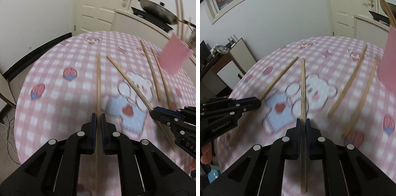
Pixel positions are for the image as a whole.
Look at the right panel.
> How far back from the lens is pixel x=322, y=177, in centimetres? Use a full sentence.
From the lens, pixel x=322, y=177 is about 8.1cm away.
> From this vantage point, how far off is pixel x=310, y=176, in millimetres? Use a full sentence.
In this image, the depth of pixel x=310, y=176 is roughly 85mm.
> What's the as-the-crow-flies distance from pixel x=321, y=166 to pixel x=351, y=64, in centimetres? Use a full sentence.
Pixel x=321, y=166 and pixel x=351, y=64 are 19.3cm apart.
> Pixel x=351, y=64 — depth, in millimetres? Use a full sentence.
Pixel x=351, y=64 lies at roughly 165mm from the camera.
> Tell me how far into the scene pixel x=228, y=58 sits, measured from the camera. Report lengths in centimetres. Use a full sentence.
The distance from the camera to pixel x=228, y=58 is 64.7cm.
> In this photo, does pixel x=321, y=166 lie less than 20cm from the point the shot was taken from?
yes
